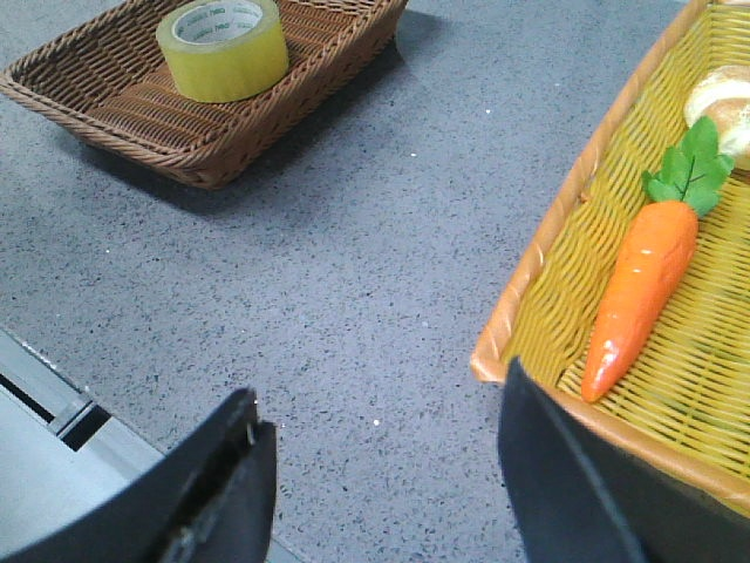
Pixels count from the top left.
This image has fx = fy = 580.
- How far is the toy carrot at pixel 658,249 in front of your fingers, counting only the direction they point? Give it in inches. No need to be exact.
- Something like 9 inches.
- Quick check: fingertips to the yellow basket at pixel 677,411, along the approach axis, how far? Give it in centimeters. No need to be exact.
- 16 centimeters forward.
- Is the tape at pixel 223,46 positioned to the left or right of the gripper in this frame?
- Left, no doubt.
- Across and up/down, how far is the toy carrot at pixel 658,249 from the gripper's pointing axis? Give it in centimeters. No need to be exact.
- The in-plane displacement from the gripper axis to the toy carrot at pixel 658,249 amounts to 16 centimeters to the right and 4 centimeters down.
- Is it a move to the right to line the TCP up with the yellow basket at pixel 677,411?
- Yes
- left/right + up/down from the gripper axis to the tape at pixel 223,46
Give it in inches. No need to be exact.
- To center the tape at pixel 223,46 on the tool axis, the gripper moves 5 inches to the left and 3 inches up.
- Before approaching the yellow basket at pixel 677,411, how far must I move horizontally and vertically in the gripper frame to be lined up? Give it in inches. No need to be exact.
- You'd move 6 inches to the right and 4 inches down.
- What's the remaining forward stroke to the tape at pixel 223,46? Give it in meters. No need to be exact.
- 0.42 meters along the approach axis.
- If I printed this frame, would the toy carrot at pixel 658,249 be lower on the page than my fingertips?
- No.
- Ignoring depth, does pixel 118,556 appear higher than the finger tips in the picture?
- No.
